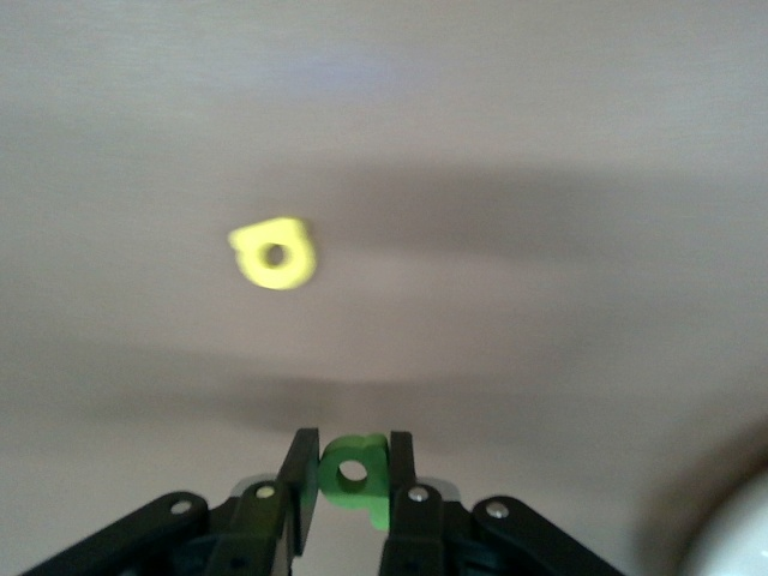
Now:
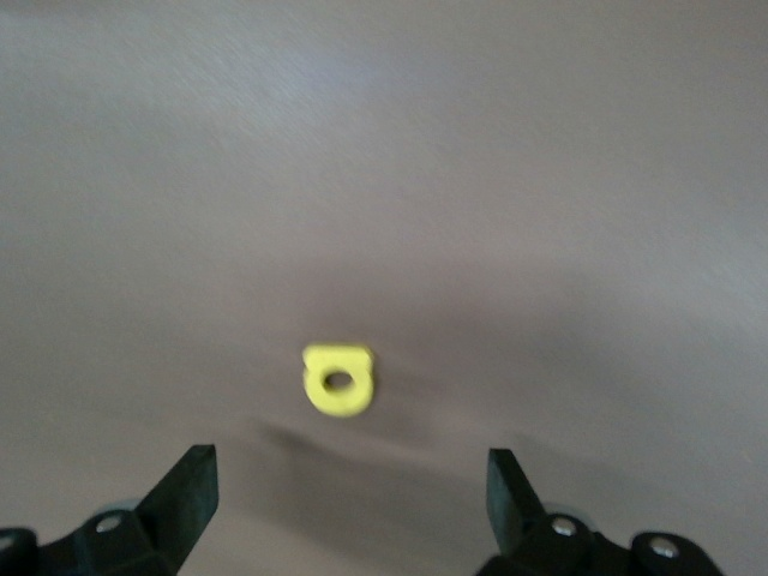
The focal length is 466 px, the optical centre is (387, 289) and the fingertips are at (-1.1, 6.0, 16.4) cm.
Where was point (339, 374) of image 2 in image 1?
[275, 248]
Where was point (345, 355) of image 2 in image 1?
[271, 227]
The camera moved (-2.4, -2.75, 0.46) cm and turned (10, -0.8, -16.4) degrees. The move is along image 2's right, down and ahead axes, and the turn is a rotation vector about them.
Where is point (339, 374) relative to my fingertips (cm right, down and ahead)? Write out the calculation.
Match in image 1: (275, 248)
Lens distortion: small
Corrected for the turn = (275, 248) rotated by (-10, 0.8, 16.4) degrees = (287, 300)
Parallax in y = 300 - 374 = -74 px
Pixels from centre = 300 - 289 = 11 px
Depth = (focal length × move down - pixels from centre × move ahead) / parallax = (466 × (-2.75) - 11 × 0.46) / (-74) = (-1281.5 - 5.06) / (-74) = -1286.56 / (-74) = 17.4 cm
Right of the camera = (x - centre x) × depth / focal length = (339 - 387) × 17.4 / 466 = -1.8 cm
Down from the camera = (y - centre y) × depth / focal length = (374 - 289) × 17.4 / 466 = 3.2 cm
Offset = (right, down, depth) - fingertips = (-1.8, 3.2, 17.4) - (-1.1, 6.0, 16.4) = (-0.7, -2.8, 1.0) cm
Between the fingers? no
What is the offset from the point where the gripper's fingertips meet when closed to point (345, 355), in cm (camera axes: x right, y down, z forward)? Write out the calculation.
Match in image 1: (271, 227)
Lens distortion: small
Corrected for the turn = (271, 227) rotated by (-10, 0.8, 16.4) degrees = (290, 279)
Parallax in y = 279 - 355 = -76 px
Pixels from centre = 279 - 289 = -10 px
Depth = (focal length × move down - pixels from centre × move ahead) / parallax = (466 × (-2.75) - (-10) × 0.46) / (-76) = (-1281.5 - (-4.6)) / (-76) = -1276.9 / (-76) = 16.8 cm
Right of the camera = (x - centre x) × depth / focal length = (345 - 387) × 16.8 / 466 = -1.5 cm
Down from the camera = (y - centre y) × depth / focal length = (355 - 289) × 16.8 / 466 = 2.4 cm
Offset = (right, down, depth) - fingertips = (-1.5, 2.4, 16.8) - (-1.1, 6.0, 16.4) = (-0.4, -3.6, 0.4) cm
Between the fingers? no
